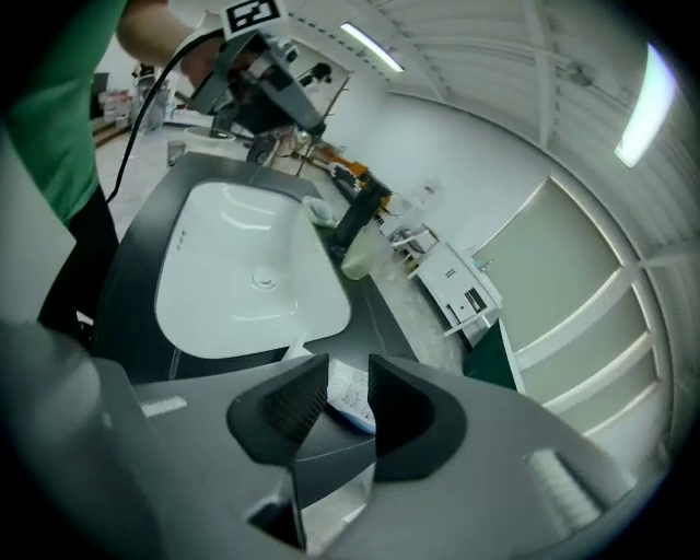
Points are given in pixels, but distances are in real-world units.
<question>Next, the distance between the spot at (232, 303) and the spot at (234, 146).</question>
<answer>4.09 m</answer>
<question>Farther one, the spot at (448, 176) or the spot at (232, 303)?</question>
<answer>the spot at (448, 176)</answer>
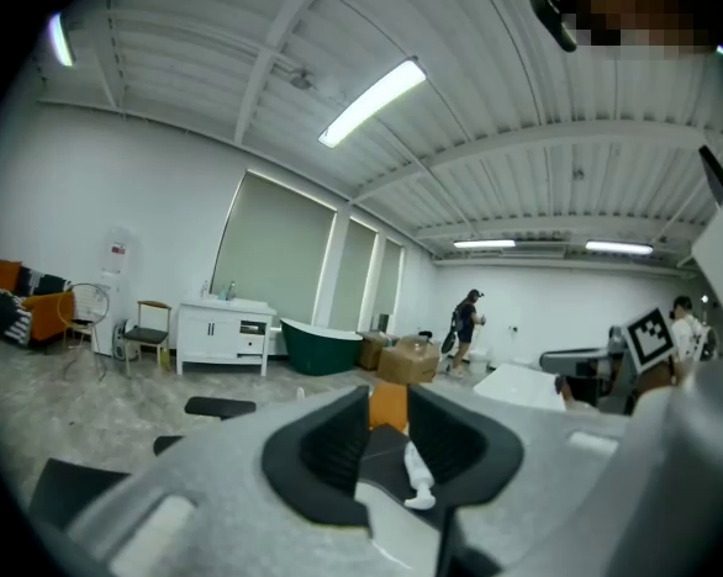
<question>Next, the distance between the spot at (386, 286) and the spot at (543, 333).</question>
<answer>3.54 m</answer>
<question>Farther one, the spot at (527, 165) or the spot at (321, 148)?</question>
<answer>the spot at (321, 148)</answer>
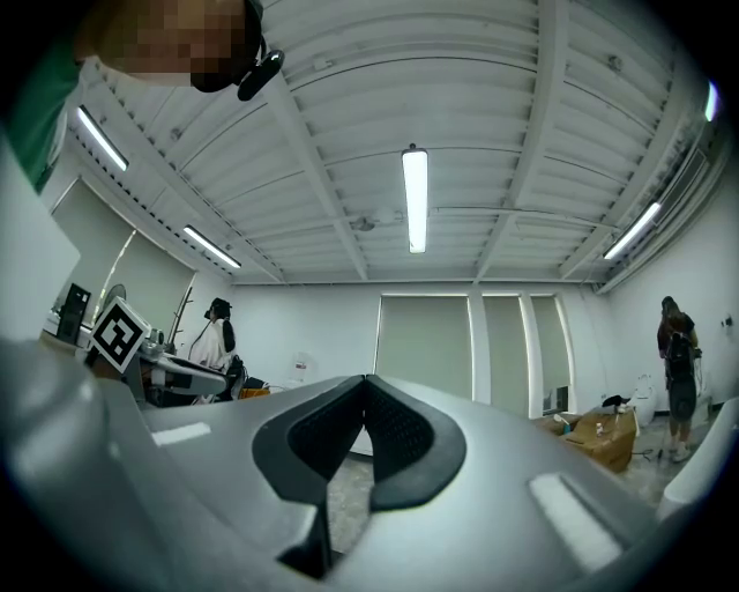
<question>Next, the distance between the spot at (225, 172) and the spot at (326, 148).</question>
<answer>1.24 m</answer>
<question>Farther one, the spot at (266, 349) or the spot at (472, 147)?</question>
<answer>the spot at (266, 349)</answer>
